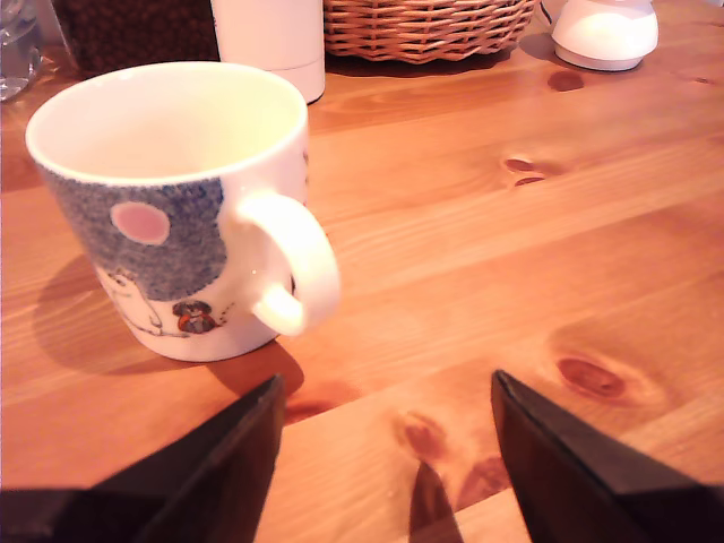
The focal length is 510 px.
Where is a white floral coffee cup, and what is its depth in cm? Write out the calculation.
Location: (172, 163)
Edges: (155, 65), (211, 360)
Apparent span = √((211 − 155)² + (360 − 65)²) = 300 px
Physical span ≈ 10.2 cm
Depth = focal length × physical span / apparent span = 510 × 10.2 / 300 = 17.3 cm
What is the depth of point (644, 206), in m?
0.263
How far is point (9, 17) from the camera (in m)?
0.331
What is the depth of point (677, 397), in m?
0.177
